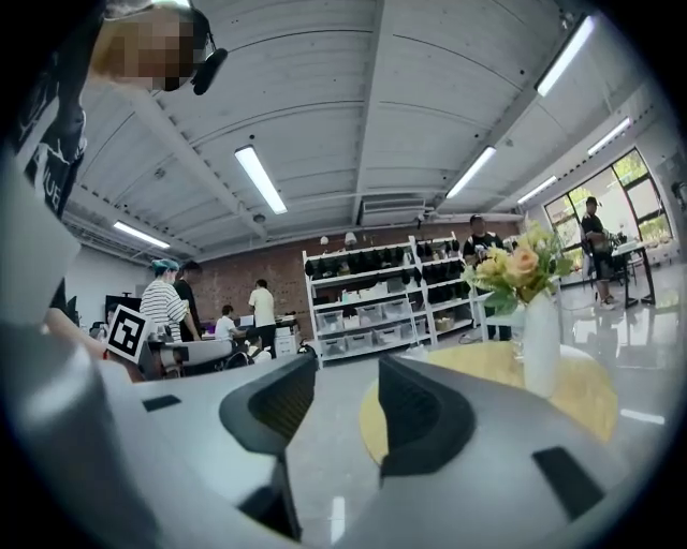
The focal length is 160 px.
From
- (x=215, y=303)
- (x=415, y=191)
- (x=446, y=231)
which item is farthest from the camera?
(x=446, y=231)

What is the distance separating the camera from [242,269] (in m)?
3.39

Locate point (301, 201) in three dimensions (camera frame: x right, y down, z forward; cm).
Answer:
(-78.3, -130.5, 261.8)

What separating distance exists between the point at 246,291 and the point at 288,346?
65.05 inches

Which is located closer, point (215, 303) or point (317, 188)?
point (317, 188)

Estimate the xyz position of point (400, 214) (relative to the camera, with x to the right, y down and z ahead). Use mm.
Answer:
(1185, -1312, 3268)

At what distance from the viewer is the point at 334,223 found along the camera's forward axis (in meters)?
3.72

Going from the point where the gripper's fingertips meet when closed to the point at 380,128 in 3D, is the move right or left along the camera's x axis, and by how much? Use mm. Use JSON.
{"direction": "right", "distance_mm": 442}

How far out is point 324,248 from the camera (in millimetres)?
3530

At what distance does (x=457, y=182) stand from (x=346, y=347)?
3385 mm

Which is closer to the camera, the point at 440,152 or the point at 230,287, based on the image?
the point at 440,152

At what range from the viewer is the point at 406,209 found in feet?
10.06

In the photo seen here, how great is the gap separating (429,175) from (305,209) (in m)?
2.51

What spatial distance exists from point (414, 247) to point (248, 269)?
11.835ft

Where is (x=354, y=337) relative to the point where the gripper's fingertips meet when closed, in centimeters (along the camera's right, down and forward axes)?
(15.1, 95.8, 243.8)

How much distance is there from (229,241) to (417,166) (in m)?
4.38

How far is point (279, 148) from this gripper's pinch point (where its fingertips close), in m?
2.44

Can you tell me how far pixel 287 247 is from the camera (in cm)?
351.4

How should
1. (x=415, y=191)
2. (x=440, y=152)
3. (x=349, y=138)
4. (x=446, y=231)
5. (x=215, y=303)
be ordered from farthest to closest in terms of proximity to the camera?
(x=446, y=231) → (x=215, y=303) → (x=415, y=191) → (x=440, y=152) → (x=349, y=138)

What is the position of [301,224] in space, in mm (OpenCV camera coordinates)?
(-1039, -1183, 3573)

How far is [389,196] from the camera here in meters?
2.95

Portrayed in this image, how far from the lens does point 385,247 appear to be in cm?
288.1

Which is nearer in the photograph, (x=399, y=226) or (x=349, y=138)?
(x=349, y=138)

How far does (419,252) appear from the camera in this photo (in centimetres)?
288.7

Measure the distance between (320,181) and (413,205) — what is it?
6.255 feet

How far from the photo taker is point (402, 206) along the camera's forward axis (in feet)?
9.86

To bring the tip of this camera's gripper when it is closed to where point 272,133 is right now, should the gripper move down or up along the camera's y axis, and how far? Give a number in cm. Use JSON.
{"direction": "up", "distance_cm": 172.0}
